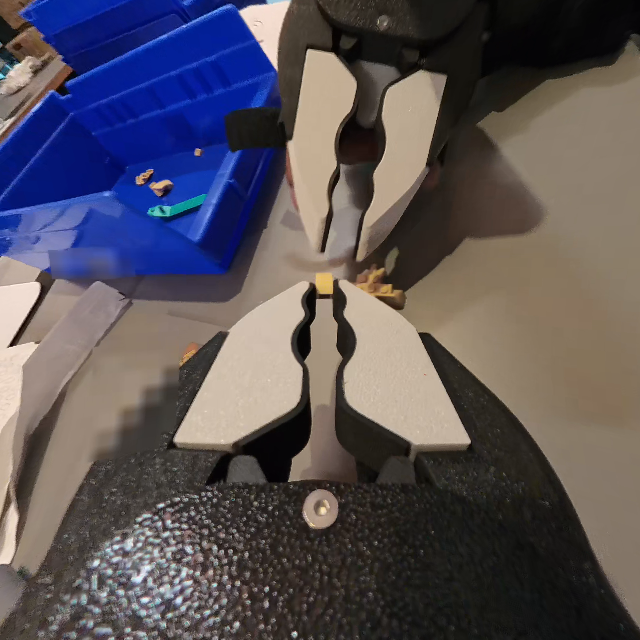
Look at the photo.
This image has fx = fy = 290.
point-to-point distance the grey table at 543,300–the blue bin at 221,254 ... 21 cm
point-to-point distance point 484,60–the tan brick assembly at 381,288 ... 20 cm
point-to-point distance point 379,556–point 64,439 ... 29 cm
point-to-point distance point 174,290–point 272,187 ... 14 cm
